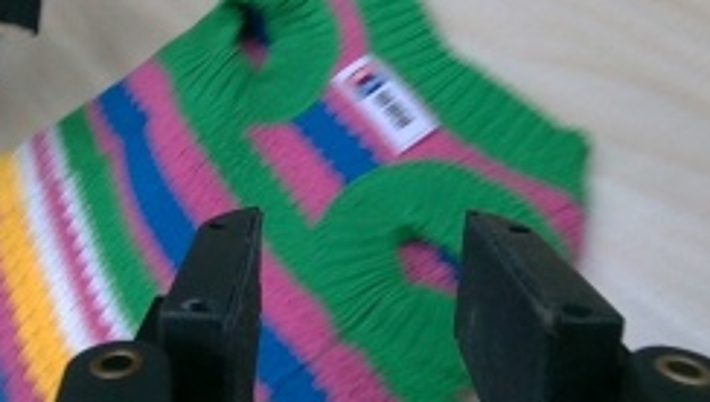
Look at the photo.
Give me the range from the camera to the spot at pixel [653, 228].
17.7 cm.
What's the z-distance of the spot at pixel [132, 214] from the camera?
20.0 cm.
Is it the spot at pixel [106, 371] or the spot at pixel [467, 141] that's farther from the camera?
The spot at pixel [467, 141].
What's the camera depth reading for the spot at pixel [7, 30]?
27.4 cm.
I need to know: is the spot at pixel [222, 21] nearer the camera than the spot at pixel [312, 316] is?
No.
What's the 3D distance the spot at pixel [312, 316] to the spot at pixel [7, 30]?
20.7 cm.
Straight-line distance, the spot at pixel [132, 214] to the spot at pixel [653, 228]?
15.4 cm.
